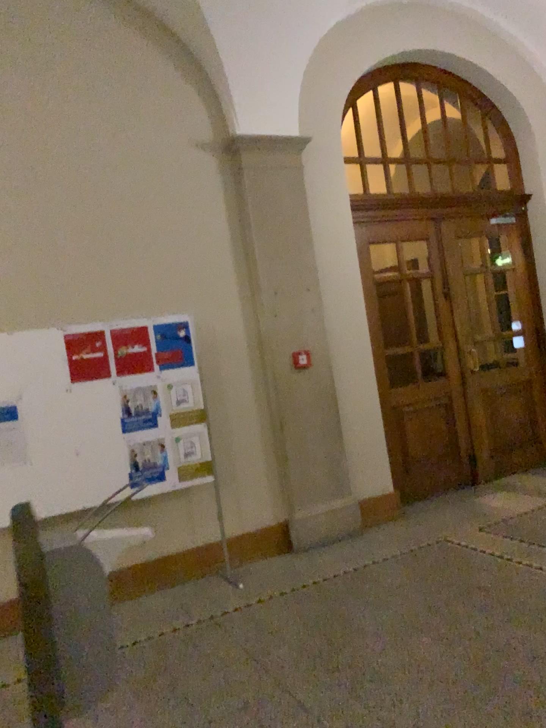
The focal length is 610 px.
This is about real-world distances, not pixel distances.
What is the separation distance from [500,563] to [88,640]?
3555 mm

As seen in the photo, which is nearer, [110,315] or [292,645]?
[292,645]

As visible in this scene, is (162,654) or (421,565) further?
(421,565)

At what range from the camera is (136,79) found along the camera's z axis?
182 inches

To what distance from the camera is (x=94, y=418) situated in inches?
160

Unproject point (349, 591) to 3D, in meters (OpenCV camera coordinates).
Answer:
(0.48, 1.46, 3.77)

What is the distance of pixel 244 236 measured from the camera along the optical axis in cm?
489

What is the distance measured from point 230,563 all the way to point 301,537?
23.4 inches

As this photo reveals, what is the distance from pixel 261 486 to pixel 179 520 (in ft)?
2.39

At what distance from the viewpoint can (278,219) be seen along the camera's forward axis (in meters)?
4.94

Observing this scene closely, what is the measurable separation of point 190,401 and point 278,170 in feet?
6.76

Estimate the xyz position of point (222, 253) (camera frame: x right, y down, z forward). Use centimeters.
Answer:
(-40, -82, 485)

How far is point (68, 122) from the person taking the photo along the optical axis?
4.38 metres

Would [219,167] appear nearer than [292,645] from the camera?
No

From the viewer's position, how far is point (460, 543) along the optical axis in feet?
14.2

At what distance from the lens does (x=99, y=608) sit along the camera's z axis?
2.93ft

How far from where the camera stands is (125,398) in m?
4.14

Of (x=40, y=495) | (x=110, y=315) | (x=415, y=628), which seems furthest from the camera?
(x=110, y=315)

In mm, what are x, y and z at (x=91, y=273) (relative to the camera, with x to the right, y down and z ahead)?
(-1299, -597, 4379)

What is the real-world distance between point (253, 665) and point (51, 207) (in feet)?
10.6

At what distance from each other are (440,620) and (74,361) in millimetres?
2707

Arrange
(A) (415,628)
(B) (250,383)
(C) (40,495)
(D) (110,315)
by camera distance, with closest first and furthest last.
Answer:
1. (A) (415,628)
2. (C) (40,495)
3. (D) (110,315)
4. (B) (250,383)

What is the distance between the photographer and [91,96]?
14.6 ft
